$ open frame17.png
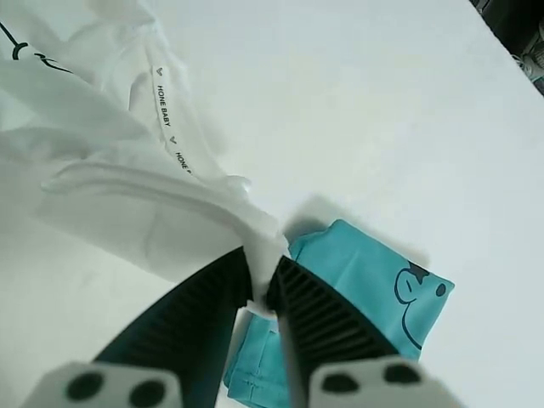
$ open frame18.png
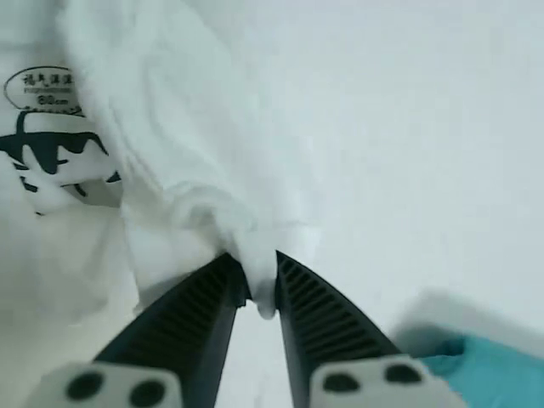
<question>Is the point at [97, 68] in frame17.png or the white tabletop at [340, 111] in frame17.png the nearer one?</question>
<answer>It's the point at [97, 68] in frame17.png.</answer>
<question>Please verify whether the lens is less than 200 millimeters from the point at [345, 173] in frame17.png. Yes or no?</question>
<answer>no</answer>
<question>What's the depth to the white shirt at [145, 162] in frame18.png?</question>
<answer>The white shirt at [145, 162] in frame18.png sits about 136 millimeters away.</answer>
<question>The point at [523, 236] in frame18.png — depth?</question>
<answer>200 millimeters.</answer>
